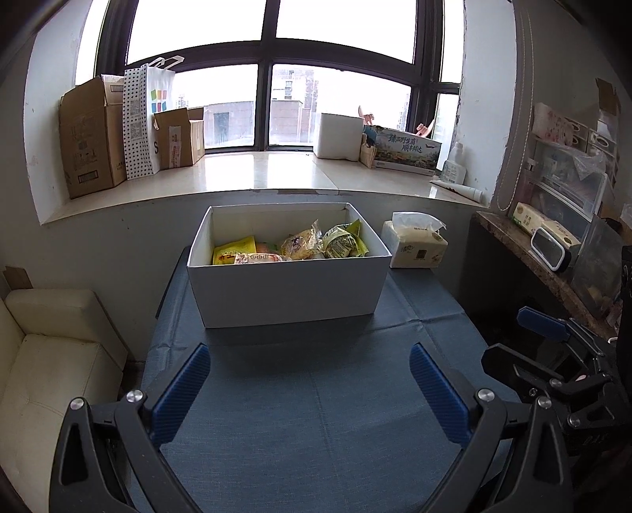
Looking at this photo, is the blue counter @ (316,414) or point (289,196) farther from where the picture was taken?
point (289,196)
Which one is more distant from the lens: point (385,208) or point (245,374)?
point (385,208)
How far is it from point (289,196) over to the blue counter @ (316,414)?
17.3 in
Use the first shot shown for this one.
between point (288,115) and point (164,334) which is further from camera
point (288,115)
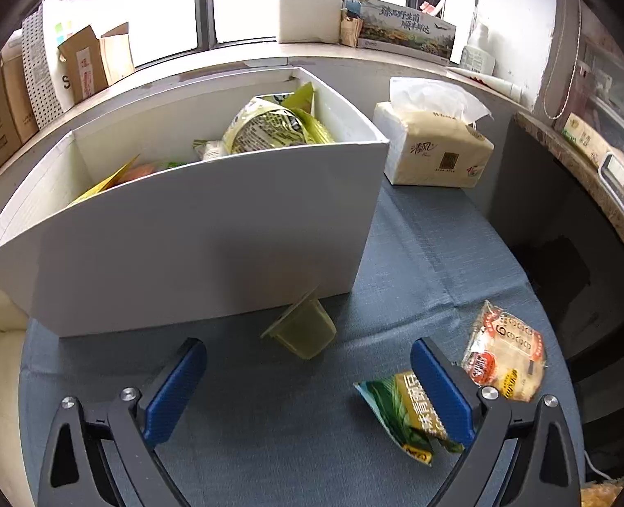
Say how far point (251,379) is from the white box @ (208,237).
3.7 in
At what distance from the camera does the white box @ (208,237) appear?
4.3 in
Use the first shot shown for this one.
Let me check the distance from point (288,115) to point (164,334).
38.0 in
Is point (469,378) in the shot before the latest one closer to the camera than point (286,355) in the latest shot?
no
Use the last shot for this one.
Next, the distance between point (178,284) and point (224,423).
3.6 in
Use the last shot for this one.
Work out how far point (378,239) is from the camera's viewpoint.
8.8 in
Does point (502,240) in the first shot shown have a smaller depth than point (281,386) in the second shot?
no
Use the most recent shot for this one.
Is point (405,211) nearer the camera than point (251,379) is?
no
